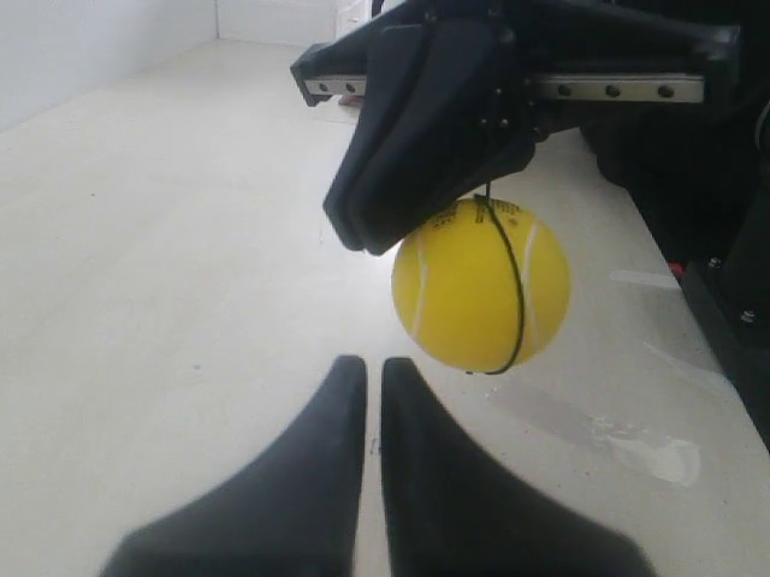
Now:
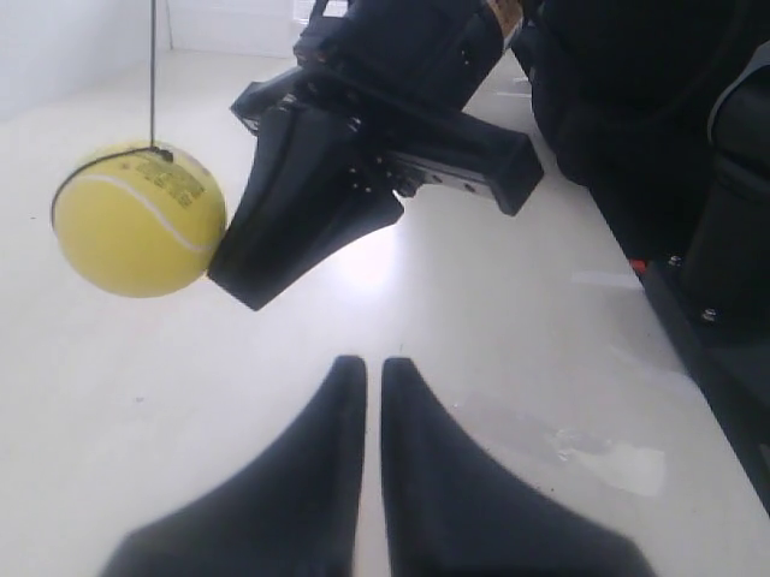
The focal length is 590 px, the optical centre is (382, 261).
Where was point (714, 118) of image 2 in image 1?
[762, 123]
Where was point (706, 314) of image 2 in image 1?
[745, 315]
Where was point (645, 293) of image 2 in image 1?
[683, 294]
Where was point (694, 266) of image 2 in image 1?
[735, 268]
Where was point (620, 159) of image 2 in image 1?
[661, 162]
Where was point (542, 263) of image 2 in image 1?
[580, 260]
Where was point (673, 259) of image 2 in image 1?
[712, 260]
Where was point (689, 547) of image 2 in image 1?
[721, 534]
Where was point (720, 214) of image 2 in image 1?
[764, 218]
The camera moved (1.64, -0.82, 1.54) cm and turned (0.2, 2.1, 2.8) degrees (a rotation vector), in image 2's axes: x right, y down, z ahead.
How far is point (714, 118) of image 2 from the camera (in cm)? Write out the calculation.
Same point in image 1: (762, 123)
Lens distortion: small
Corrected for the turn = (762, 123) rotated by (-0.2, -2.1, -2.8) degrees = (725, 111)
Shift in x = 725 - 714 = 11 px
Pixels from centre = 725 - 382 = 343 px
Depth = (focal length × move right - pixels from centre × move ahead) / shift = (590 × 1.64 - 343 × 1.54) / 11 = (967.6 - 528.22) / 11 = 439.38 / 11 = 39.9 cm
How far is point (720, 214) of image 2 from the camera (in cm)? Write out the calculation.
Same point in image 1: (764, 218)
Lens distortion: small
Corrected for the turn = (764, 218) rotated by (-0.2, -2.1, -2.8) degrees = (731, 203)
Shift in x = 731 - 720 = 11 px
Pixels from centre = 731 - 382 = 349 px
Depth = (focal length × move right - pixels from centre × move ahead) / shift = (590 × 1.64 - 349 × 1.54) / 11 = (967.6 - 537.46) / 11 = 430.14 / 11 = 39.1 cm
